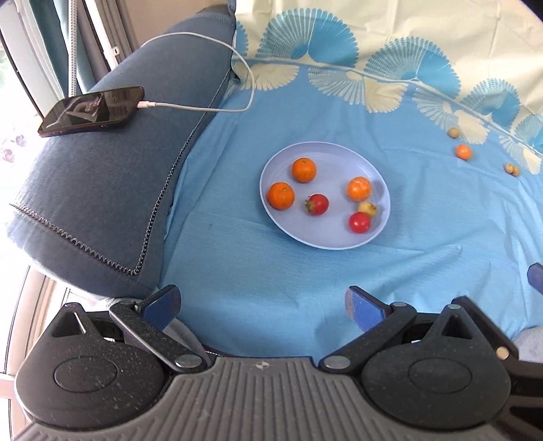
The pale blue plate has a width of 0.195 metres.
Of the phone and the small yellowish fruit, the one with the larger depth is the small yellowish fruit.
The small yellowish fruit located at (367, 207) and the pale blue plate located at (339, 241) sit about 0.065 metres from each other.
